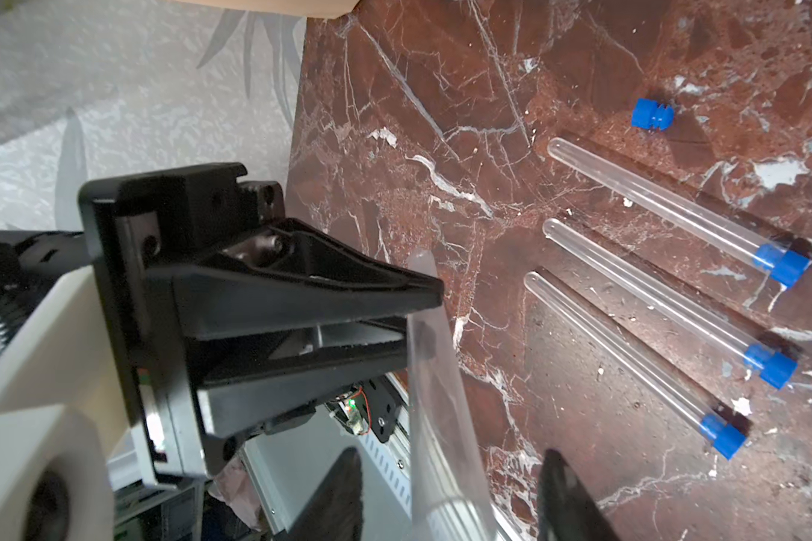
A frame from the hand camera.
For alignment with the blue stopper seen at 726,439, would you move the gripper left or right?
Right, judging by the image.
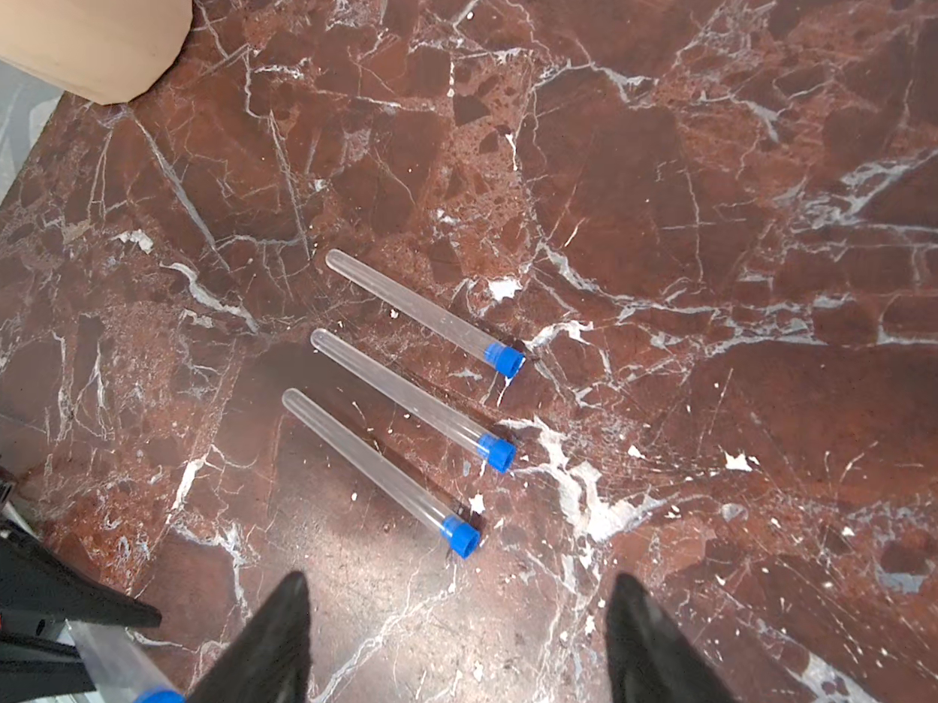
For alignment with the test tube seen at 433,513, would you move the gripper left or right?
Left, judging by the image.
